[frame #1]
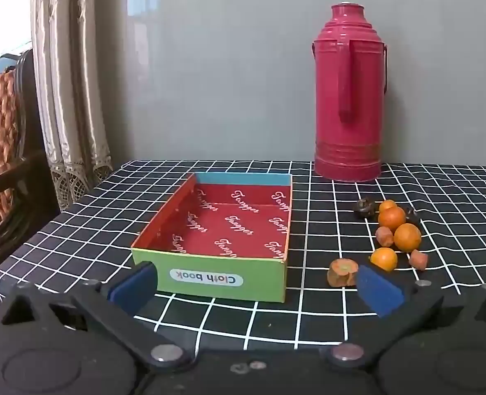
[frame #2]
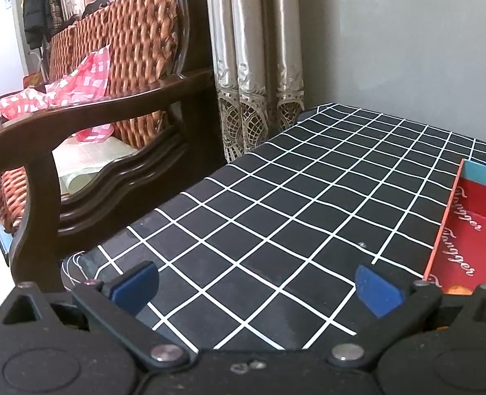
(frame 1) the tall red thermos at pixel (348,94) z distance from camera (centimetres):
49.8
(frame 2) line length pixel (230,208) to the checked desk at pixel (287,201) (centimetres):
6.1
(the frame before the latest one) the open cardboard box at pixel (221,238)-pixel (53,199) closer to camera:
open cardboard box at pixel (221,238)
